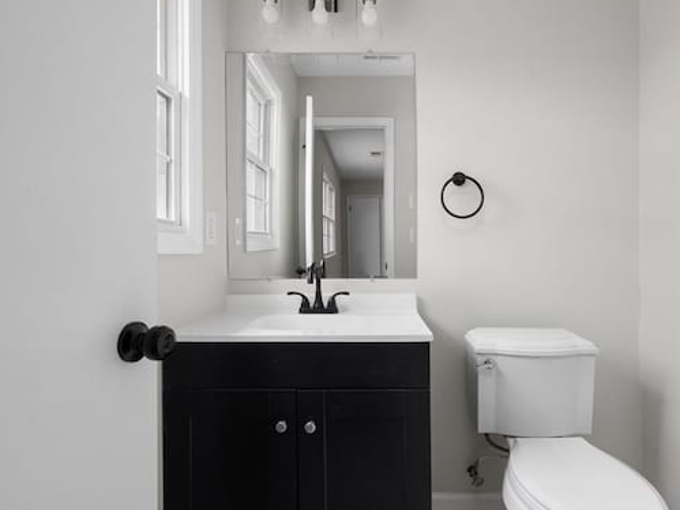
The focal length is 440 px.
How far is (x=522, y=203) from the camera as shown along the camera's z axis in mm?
1856

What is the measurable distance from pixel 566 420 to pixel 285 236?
134 centimetres

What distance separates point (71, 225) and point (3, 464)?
0.24 metres

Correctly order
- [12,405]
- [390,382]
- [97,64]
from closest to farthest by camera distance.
[12,405] → [97,64] → [390,382]

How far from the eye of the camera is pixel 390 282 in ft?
6.35

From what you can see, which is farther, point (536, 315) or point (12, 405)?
point (536, 315)

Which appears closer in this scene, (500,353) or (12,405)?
(12,405)

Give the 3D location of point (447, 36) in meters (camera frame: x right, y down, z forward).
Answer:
(0.48, -0.96, 1.89)

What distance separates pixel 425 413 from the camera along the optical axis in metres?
1.33

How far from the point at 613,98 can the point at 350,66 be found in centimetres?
116

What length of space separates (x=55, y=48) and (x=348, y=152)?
1.54 metres

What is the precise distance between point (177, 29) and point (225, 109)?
39cm

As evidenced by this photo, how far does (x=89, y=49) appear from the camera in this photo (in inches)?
21.3

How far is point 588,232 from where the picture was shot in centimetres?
183

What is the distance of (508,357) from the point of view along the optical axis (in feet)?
5.11

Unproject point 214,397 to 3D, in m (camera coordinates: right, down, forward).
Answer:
(-0.39, 0.44, 1.40)

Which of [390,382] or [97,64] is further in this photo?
[390,382]

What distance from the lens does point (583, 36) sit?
6.03ft

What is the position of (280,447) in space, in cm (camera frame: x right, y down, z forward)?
(-18, 60, 137)

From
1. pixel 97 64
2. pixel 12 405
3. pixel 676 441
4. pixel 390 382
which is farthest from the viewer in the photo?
pixel 676 441

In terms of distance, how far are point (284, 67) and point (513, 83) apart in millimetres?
1007

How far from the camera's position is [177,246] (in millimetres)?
1552

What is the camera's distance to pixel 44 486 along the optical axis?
0.47 meters
